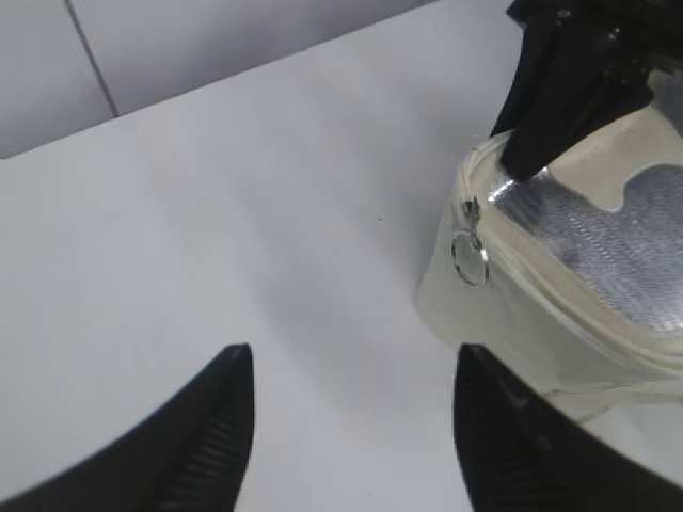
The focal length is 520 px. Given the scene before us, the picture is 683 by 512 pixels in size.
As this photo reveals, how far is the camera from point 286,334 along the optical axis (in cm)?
32.9

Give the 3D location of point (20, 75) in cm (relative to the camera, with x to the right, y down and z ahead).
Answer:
(-23.2, -11.9, 38.4)

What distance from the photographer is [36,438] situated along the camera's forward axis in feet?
0.94

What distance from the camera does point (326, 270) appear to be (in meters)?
0.36

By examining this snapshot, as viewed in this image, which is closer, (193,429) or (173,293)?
(193,429)

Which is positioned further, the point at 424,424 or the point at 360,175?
the point at 360,175

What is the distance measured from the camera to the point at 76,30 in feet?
1.27

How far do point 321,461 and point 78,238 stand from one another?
222mm

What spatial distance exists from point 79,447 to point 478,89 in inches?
15.94

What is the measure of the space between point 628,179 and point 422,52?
28.7cm

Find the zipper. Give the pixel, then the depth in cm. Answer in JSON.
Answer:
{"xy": [469, 256], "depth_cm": 24.9}

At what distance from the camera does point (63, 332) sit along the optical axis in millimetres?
323

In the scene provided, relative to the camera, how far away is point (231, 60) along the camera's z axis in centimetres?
49.4

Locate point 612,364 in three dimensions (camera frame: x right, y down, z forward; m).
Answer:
(0.107, 0.050, 0.209)

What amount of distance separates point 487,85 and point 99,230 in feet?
1.13

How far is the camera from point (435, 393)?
0.31 meters

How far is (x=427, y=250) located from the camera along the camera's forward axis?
37.0 cm

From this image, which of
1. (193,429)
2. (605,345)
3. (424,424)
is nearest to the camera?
(193,429)
